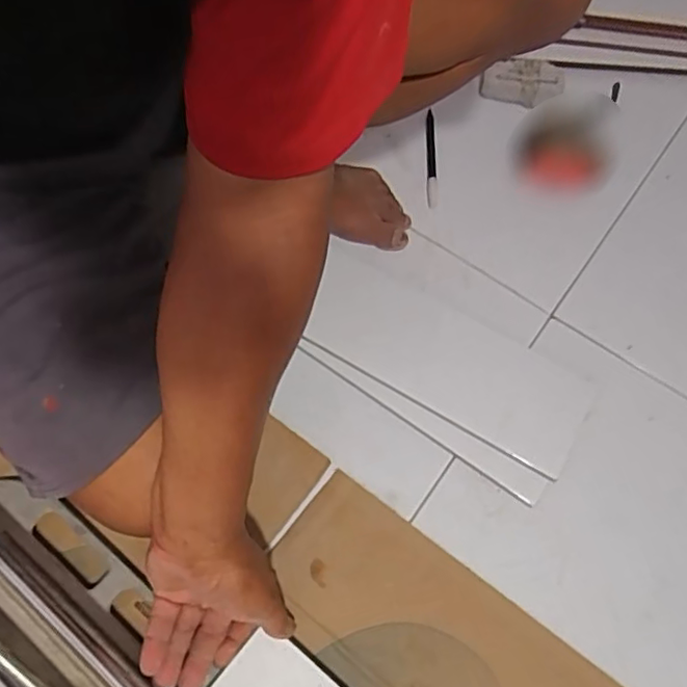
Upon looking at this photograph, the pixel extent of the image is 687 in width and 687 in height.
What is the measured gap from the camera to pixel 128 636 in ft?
1.547

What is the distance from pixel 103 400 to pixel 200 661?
210mm

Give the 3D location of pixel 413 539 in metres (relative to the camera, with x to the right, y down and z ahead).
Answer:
(0.061, 0.173, 0.539)

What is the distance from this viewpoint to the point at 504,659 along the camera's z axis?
19.52 inches

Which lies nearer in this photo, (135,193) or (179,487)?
(179,487)

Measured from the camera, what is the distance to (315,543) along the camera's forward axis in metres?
0.528

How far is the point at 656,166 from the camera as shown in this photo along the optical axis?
2.480 ft

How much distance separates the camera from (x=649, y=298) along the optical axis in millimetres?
788

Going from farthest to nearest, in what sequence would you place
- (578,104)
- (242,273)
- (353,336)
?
(578,104) → (353,336) → (242,273)

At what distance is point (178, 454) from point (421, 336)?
0.316 metres

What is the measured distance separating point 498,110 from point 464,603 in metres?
0.579

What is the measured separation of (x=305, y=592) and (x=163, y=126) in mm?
393

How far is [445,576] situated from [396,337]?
0.232 m

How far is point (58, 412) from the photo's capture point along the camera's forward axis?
0.409 m

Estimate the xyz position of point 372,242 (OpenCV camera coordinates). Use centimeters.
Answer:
(3.1, -11.0, 67.5)

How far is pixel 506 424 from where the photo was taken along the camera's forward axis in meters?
0.585

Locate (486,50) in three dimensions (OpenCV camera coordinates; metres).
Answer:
(0.100, -0.204, 0.436)

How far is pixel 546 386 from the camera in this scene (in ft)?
1.975

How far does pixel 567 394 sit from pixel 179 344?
0.388 m

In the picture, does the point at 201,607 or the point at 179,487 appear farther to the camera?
the point at 201,607

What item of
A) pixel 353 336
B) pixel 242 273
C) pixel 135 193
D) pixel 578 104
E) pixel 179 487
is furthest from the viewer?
pixel 578 104

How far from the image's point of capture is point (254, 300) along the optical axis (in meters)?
0.357
